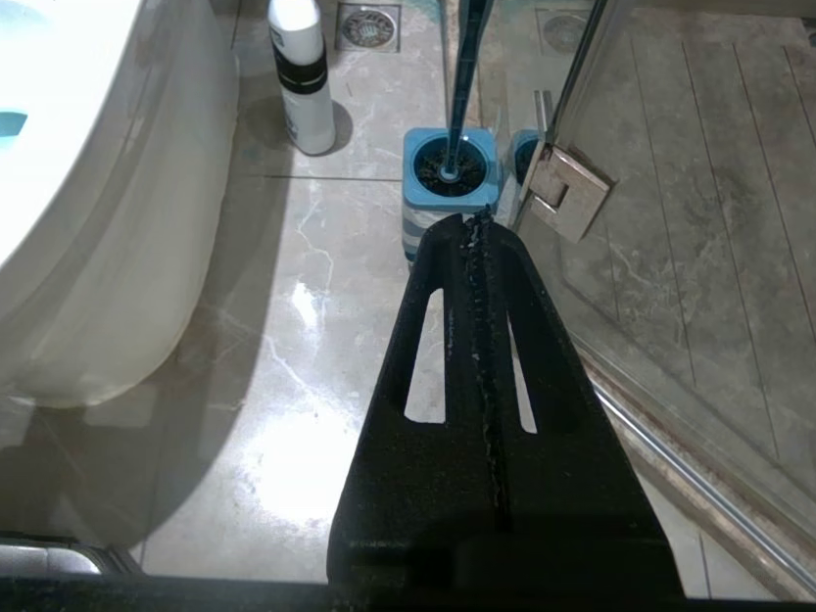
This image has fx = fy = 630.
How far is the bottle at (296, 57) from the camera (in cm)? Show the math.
Physical span ~ 5.4 cm
Edges: (276, 61), (324, 53)
Span in the image = sqrt((324 - 276)**2 + (61 - 53)**2) = 49 px
Depth = focal length * physical span / span in the image = 630 * 5.4 / 49 = 69.4 cm
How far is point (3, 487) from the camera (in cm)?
65.2
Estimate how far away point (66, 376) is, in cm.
57.9
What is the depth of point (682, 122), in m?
0.38
